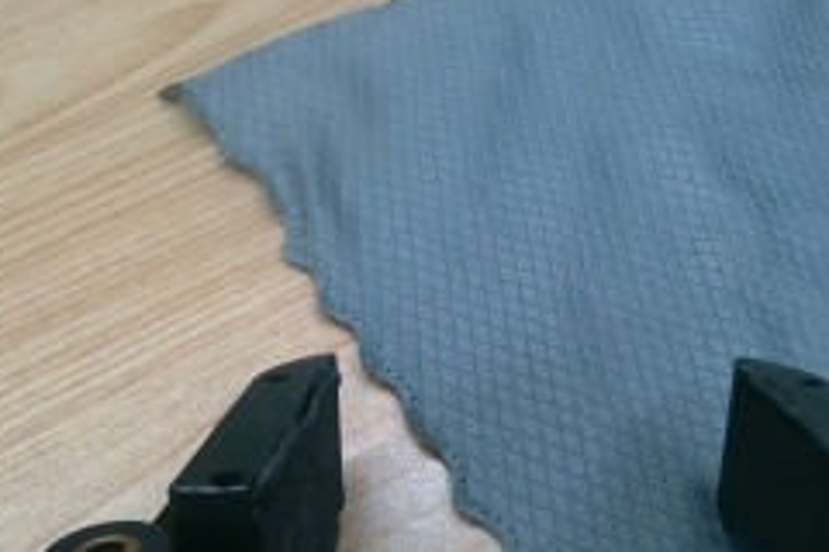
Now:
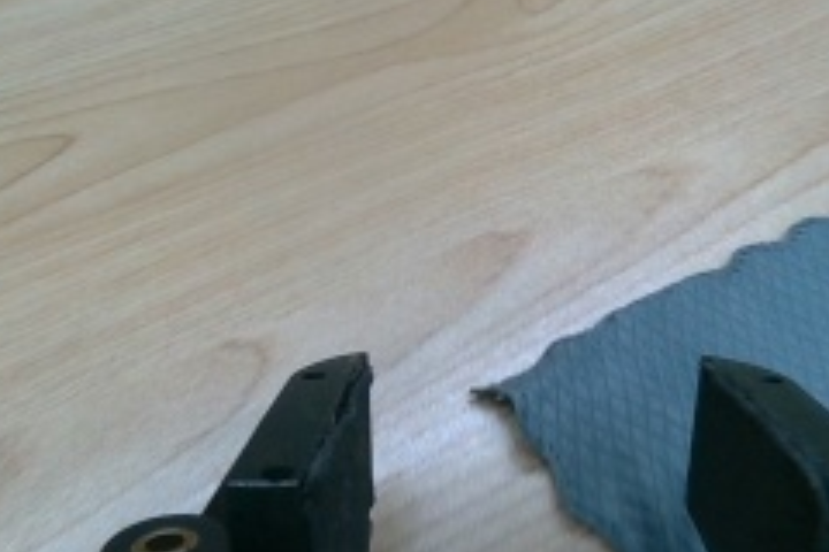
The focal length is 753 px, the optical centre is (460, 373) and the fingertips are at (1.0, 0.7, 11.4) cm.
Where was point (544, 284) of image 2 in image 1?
[235, 30]
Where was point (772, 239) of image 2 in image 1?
out of view
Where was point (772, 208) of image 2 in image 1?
out of view
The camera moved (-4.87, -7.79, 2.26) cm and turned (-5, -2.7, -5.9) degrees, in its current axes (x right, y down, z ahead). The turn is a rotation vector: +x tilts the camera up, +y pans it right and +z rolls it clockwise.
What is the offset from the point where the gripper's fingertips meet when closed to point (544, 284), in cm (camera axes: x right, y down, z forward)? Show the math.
In image 1: (235, 30)
Lens distortion: small
With the camera's turn undone = (235, 30) rotated by (5, 2.7, 5.9) degrees = (305, -69)
Disparity in y = -69 - 284 = -353 px
Pixels from centre = -69 - 373 = -442 px
Depth = (focal length · move down - pixels from centre · move ahead) / disparity = (753 · (-7.79) - (-442) · 2.26) / (-353) = (-5865.87 - (-998.92)) / (-353) = -4866.95 / (-353) = 13.8 cm
Right of the camera = (x - centre x) · depth / focal length = (544 - 460) · 13.8 / 753 = 1.5 cm
Down from the camera = (y - centre y) · depth / focal length = (284 - 373) · 13.8 / 753 = -1.6 cm
Offset = (right, down, depth) - fingertips = (1.5, -1.6, 13.8) - (1.0, 0.7, 11.4) = (0.5, -2.3, 2.4) cm
Between the fingers? no
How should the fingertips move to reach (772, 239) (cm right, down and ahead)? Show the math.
In image 1: out of view, so can't triangulate
Depth ≈ 14.1 cm
Right of the camera = (x - centre x) · depth / focal length = (772 - 460) · 14.1 / 753 = 5.8 cm
Down from the camera = (y - centre y) · depth / focal length = (239 - 373) · 14.1 / 753 = -2.5 cm
Offset = (right, down, depth) - fingertips = (5.8, -2.5, 14.1) - (1.0, 0.7, 11.4) = (4.8, -3.2, 2.7) cm
Between the fingers? no
